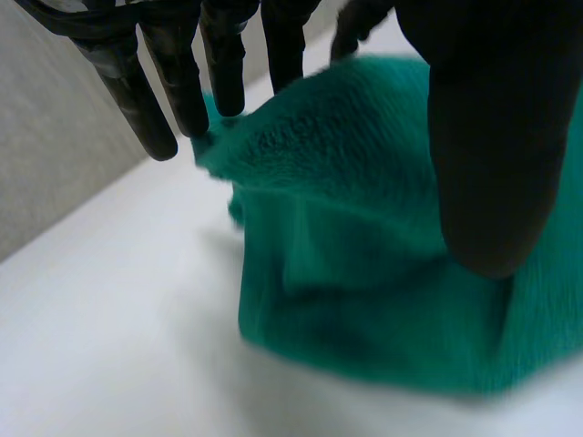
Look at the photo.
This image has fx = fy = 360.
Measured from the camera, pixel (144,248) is 48.8 cm away.
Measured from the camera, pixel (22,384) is 37.8 cm away.
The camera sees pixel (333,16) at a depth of 89.6 cm.
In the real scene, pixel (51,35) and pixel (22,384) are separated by 50.7 cm, point to point.
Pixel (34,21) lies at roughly 53.8 cm from the camera.
